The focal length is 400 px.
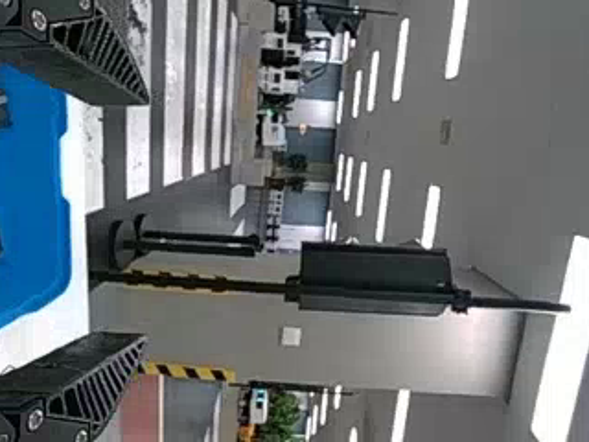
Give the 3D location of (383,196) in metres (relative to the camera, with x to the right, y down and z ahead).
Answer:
(1.470, -0.413, 6.581)

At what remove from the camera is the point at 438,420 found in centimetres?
381.7

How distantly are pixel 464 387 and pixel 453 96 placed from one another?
294.1cm

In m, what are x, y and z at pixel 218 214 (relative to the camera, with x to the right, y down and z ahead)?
(-1.130, -0.097, 5.896)

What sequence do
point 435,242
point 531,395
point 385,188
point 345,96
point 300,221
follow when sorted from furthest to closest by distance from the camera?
point 300,221 > point 345,96 > point 385,188 > point 435,242 > point 531,395

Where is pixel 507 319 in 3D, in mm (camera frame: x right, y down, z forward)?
(1404, 651, 2624)

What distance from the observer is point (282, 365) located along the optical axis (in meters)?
2.709

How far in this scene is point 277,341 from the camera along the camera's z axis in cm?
267.8

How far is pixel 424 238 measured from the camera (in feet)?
15.314

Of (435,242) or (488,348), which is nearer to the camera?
(488,348)

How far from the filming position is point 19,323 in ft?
1.777

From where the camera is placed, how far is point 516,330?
8.652 feet

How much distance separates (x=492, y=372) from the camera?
2.692 meters

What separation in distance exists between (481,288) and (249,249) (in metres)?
1.703

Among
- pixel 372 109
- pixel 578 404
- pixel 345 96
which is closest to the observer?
pixel 578 404

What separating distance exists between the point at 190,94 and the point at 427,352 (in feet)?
10.209

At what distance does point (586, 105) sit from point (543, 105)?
40.1cm

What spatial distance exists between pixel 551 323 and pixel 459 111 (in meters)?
2.417

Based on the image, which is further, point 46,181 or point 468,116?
point 468,116

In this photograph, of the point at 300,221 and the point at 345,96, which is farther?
the point at 300,221

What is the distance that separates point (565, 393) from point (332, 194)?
9453mm

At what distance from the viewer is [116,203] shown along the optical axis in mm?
2539

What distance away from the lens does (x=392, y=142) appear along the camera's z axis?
6.550 meters
